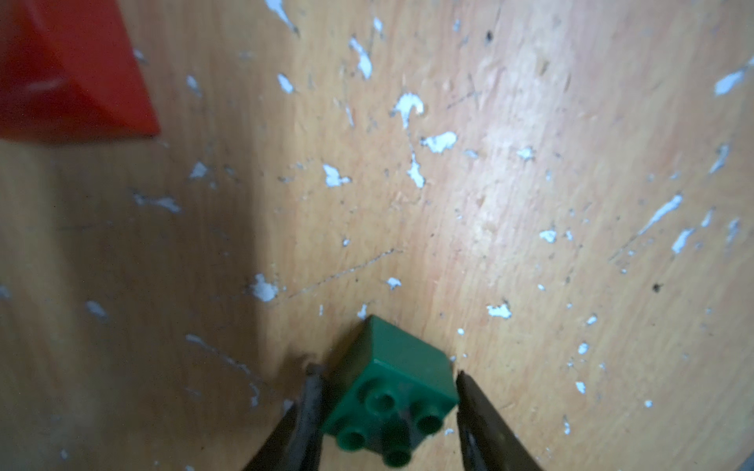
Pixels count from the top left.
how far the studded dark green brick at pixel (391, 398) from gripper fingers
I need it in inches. 0.7 inches
